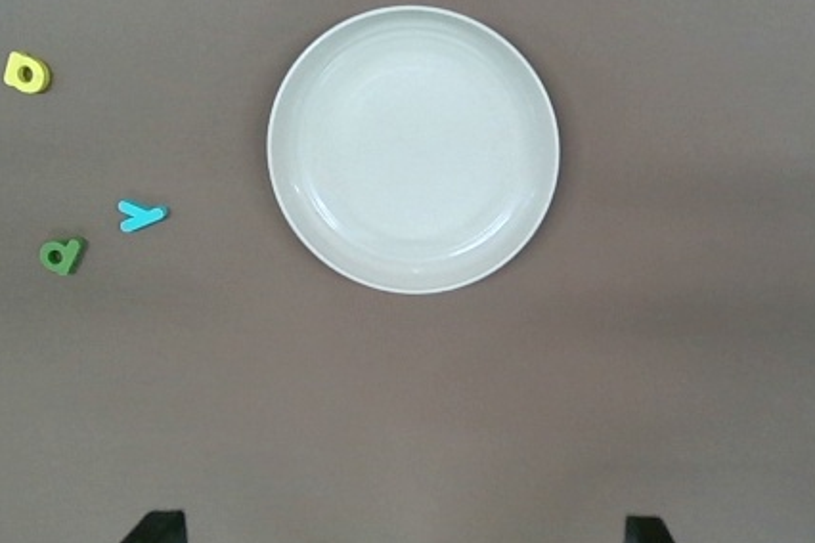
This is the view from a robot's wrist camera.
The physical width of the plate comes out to 196 mm.
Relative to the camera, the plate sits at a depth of 519 mm.
